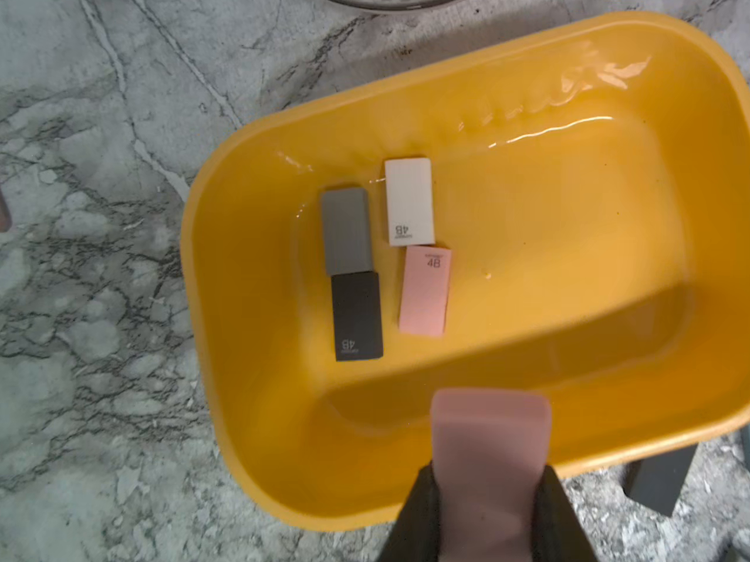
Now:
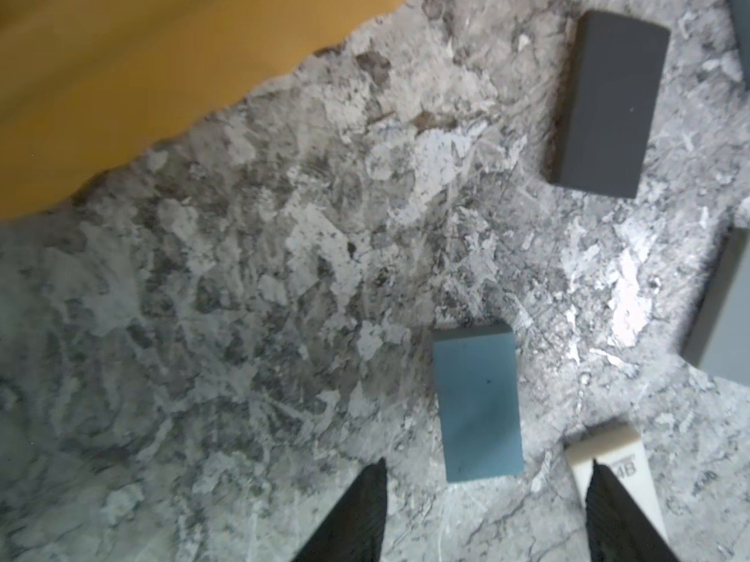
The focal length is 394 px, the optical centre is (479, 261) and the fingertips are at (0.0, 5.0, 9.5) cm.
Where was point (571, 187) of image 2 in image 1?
[633, 499]
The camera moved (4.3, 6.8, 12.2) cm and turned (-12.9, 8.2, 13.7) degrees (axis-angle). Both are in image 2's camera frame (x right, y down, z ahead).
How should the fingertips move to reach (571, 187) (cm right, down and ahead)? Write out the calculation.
Same point in image 1: (633, 499)
Lens distortion: small, but non-square pixels can throw off triangulation
Estimated depth ≈ 11.1 cm
Right of the camera = (x - centre x) · depth / focal length = (571 - 479) · 11.1 / 394 = 2.6 cm
Down from the camera = (y - centre y) · depth / focal length = (187 - 261) · 11.1 / 394 = -2.1 cm
Offset = (right, down, depth) - fingertips = (2.6, -2.1, 11.1) - (0.0, 5.0, 9.5) = (2.6, -7.1, 1.6) cm
Would closing now pinch that exact spot? no
